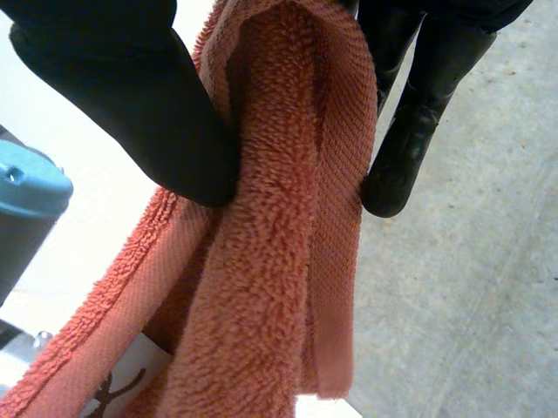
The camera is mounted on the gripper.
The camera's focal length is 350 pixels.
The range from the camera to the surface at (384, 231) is 80.9 centimeters.
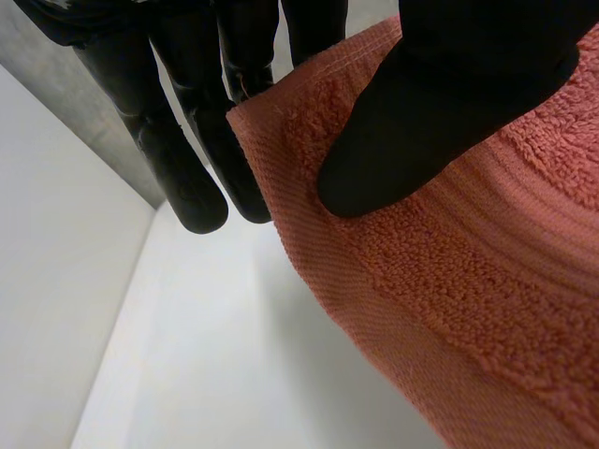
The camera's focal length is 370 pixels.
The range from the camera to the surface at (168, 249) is 42.4 centimeters.
